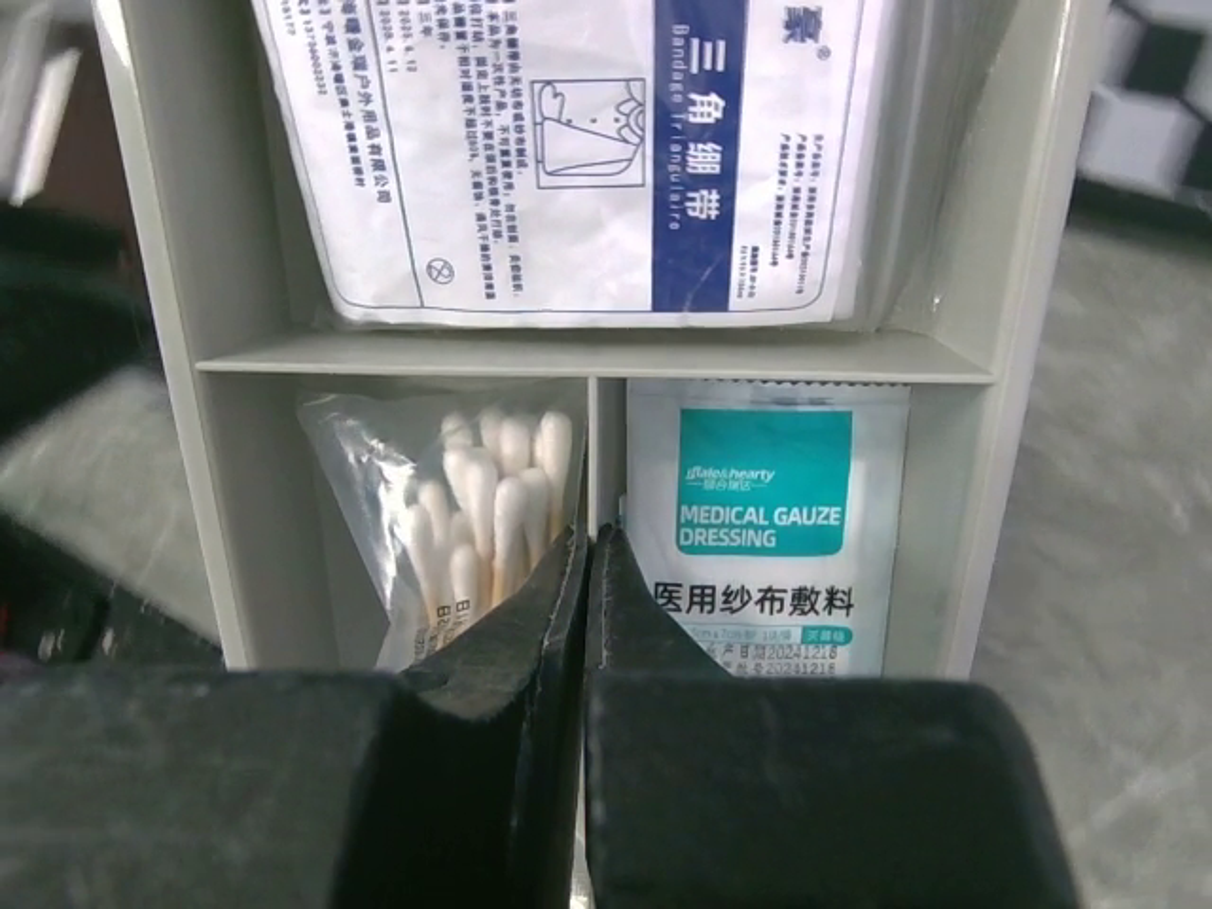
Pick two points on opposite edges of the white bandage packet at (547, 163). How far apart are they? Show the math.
Physical size ≈ 9.3 cm
Opposite edges: (294, 163), (873, 163)
Size in the image = 873 - 294 = 579 px
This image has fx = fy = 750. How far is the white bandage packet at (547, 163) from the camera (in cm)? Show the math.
Distance = focal length × physical size / size in the image = 750 × 9.3 / 579 = 12.0 cm
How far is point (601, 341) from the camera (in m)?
0.134
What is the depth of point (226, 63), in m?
0.122
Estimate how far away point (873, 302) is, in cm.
13.8
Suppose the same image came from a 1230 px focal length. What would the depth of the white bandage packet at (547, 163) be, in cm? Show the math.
Distance = focal length × physical size / size in the image = 1230 × 9.3 / 579 = 19.8 cm
